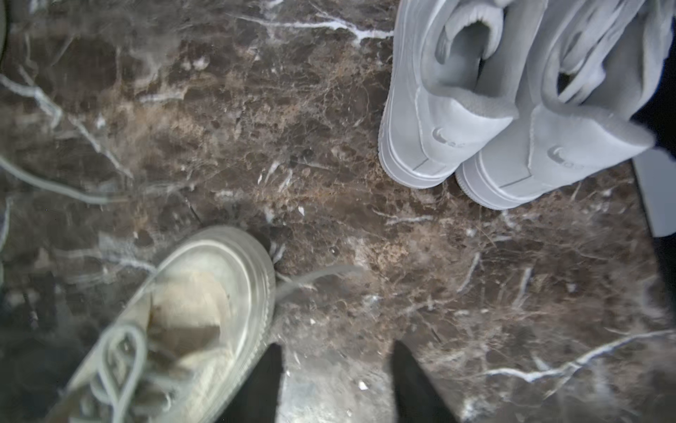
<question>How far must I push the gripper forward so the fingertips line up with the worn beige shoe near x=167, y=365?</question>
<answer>3.7 centimetres.</answer>
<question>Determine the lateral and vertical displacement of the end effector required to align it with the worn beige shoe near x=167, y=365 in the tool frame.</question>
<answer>Left by 11.3 centimetres, then down by 6.5 centimetres.</answer>
